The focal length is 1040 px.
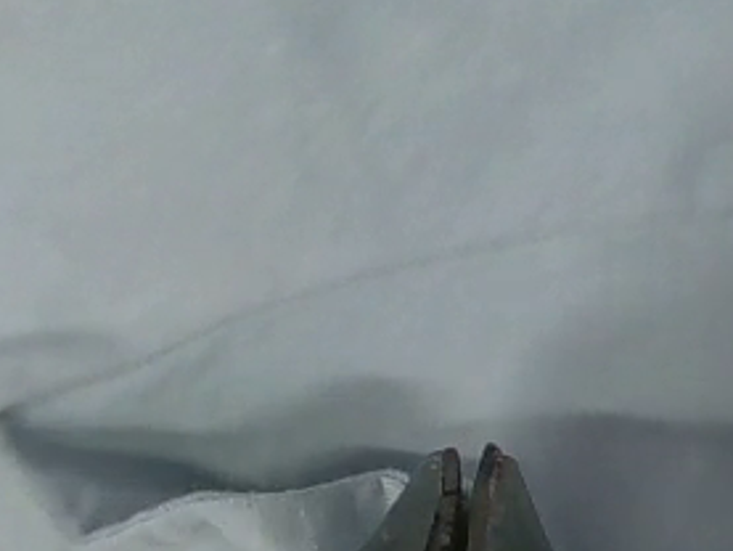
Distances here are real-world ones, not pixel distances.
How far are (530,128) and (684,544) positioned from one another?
0.236 feet

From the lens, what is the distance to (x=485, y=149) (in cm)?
16.9

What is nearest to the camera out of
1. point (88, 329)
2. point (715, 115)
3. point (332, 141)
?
point (715, 115)

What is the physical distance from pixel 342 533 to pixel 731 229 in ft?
0.278

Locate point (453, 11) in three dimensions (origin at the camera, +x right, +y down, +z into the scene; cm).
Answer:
(1.4, -4.1, 16.6)

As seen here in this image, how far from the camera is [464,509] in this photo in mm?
118

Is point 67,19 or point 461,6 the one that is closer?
point 461,6

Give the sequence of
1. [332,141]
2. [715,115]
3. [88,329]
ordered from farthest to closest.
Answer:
1. [88,329]
2. [332,141]
3. [715,115]

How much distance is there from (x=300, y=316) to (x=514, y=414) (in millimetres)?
41

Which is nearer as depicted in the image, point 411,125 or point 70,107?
point 411,125

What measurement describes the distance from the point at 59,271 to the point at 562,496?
10.2 cm

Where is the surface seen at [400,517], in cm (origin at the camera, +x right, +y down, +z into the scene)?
(0.4, 2.7, 11.5)

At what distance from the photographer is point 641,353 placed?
16.1 cm

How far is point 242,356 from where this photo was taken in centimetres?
18.7

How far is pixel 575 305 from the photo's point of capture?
165mm

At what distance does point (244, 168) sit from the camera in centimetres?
18.4

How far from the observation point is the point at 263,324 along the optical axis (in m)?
0.186

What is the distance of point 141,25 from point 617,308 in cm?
9.4

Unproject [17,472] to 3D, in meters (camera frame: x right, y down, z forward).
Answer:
(-0.067, 0.038, 0.209)

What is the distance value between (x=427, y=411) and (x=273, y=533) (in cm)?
3.8

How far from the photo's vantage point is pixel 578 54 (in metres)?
0.160

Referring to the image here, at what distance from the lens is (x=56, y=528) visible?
8.23 inches
